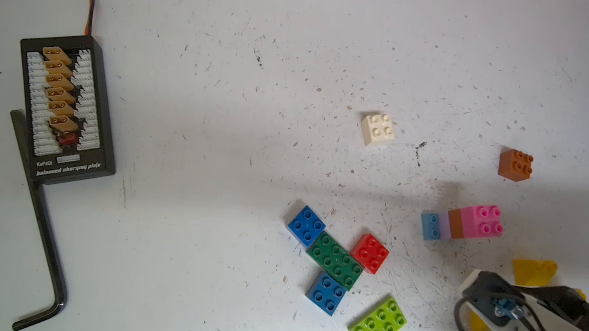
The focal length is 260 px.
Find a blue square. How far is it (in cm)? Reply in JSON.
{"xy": [306, 227], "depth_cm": 29.3}
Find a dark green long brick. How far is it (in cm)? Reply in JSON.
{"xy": [327, 252], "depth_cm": 30.2}
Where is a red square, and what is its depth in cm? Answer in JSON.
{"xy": [369, 252], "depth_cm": 30.3}
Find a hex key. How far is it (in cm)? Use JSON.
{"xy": [18, 118], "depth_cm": 27.1}
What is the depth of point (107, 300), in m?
0.27
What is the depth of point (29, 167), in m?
0.26
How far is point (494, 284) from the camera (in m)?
0.23
